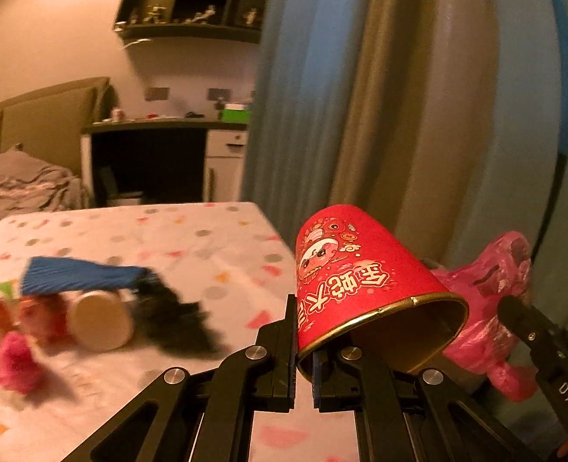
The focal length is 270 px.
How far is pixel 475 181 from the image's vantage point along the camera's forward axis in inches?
13.83

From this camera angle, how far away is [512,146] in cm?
26.5

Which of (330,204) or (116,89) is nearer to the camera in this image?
(330,204)

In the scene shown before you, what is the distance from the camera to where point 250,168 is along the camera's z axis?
125.0 centimetres

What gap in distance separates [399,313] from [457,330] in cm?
3.7

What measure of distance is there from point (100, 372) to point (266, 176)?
0.94 meters

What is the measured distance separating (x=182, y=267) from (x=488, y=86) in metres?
0.58

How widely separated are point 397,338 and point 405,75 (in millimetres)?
472

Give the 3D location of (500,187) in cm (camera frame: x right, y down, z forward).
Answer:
(32.9, -7.1, 29.7)

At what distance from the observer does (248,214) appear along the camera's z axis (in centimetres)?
60.9

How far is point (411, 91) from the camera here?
15.87 inches

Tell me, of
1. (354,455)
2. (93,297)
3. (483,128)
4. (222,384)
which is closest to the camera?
(222,384)

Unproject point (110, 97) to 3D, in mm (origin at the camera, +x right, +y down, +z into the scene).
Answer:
(-1214, -921, 1342)

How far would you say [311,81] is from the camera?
65.1 cm

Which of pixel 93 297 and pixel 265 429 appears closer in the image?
pixel 265 429

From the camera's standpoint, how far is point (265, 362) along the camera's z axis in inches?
2.94

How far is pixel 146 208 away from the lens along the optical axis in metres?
0.57

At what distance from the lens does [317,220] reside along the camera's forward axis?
0.485 ft

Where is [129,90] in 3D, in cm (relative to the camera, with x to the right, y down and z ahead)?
(-109.5, -97.5, 140.6)

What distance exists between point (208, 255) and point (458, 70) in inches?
20.63

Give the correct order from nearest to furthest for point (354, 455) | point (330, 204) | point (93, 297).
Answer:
point (354, 455), point (93, 297), point (330, 204)

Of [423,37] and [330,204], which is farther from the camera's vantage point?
[330,204]

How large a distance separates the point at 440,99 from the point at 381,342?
40.9cm
